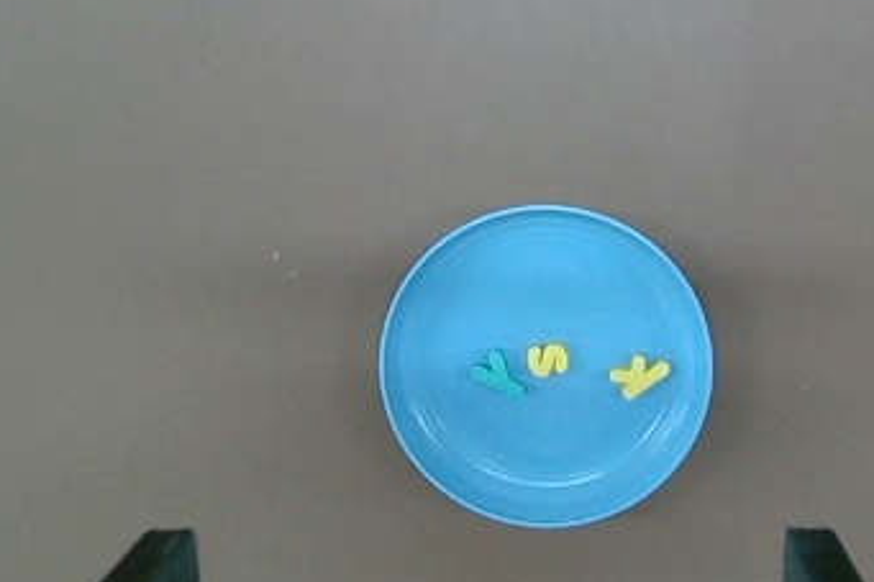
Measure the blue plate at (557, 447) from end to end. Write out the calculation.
True span ≈ 19.8 cm
Opposite edges: (380, 366), (711, 366)
Span in pixels = 711 − 380 = 331 px
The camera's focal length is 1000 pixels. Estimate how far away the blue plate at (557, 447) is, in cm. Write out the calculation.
Distance from the camera = focal length × true span / span in pixels = 1000 × 19.8 / 331 = 59.8 cm
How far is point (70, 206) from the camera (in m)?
0.609
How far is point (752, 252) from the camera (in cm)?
60.3
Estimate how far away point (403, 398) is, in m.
0.603
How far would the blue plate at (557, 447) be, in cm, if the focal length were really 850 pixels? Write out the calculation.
Distance from the camera = focal length × true span / span in pixels = 850 × 19.8 / 331 = 50.8 cm
